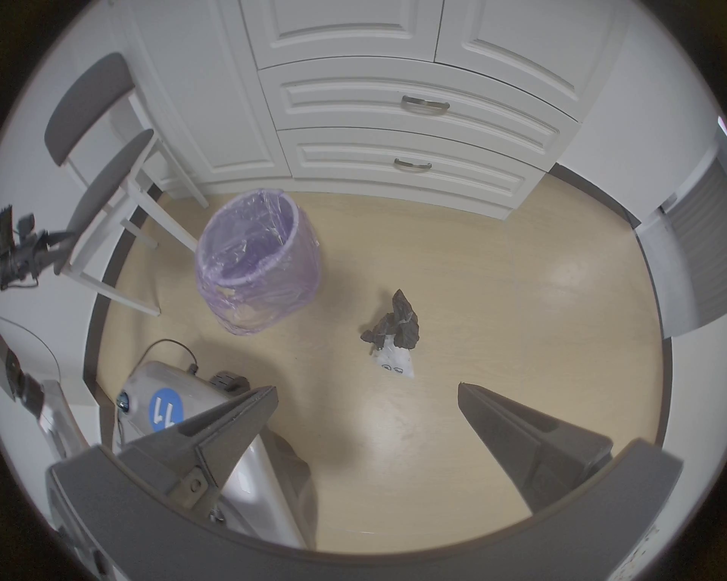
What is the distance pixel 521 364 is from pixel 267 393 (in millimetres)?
667

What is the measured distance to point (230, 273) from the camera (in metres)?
0.321

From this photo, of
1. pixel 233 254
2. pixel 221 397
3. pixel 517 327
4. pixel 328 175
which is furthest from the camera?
pixel 328 175

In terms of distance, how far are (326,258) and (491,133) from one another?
1.883 ft

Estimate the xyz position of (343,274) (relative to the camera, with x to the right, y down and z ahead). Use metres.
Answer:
(-0.059, -0.047, 0.568)

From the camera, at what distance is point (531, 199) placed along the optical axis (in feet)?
2.267

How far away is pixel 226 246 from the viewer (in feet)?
1.066

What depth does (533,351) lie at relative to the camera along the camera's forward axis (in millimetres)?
478

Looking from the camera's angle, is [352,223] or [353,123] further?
[352,223]

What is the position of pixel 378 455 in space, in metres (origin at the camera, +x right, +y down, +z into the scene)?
(0.037, 0.414, 0.404)

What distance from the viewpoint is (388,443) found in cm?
41.5

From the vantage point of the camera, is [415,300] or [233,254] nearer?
[233,254]

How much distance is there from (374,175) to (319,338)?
1.706 feet

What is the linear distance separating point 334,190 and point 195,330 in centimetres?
67.9

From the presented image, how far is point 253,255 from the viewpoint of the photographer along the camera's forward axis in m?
0.366

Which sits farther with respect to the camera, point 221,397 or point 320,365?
point 320,365

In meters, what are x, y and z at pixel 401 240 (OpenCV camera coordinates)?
(0.118, -0.159, 0.605)

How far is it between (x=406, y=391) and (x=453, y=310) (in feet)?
0.841

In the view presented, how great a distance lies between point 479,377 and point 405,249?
1.407ft

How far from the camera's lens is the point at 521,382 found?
44.8 cm

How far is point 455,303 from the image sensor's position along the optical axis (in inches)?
21.01

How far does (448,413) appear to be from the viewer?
1.429ft

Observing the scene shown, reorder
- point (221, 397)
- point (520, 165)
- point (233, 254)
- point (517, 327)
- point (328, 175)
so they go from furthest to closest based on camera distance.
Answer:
point (328, 175) → point (517, 327) → point (520, 165) → point (233, 254) → point (221, 397)
